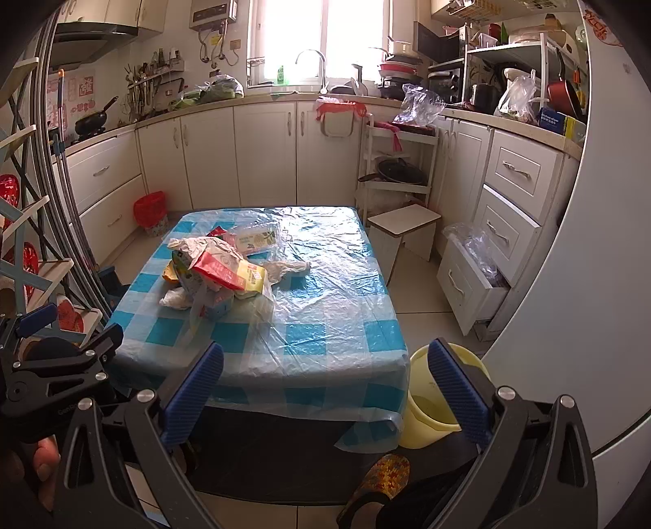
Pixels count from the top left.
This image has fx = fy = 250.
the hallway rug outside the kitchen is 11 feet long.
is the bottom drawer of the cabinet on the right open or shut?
pulled open

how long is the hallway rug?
11 feet

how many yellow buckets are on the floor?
there is one yellow bucket.

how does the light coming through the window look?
very bright, overexposed

Distance, point (265, 322) to point (320, 119)? (in m)
Close to 1.20 m.

How far would I have to move to get from the spot near (151, 212) to point (285, 63) in a straight line? (in m)
I'd say 1.44 m.

Relative to point (202, 91), how far back does the spot near (151, 212) sit? (in m)
0.20 m farther.

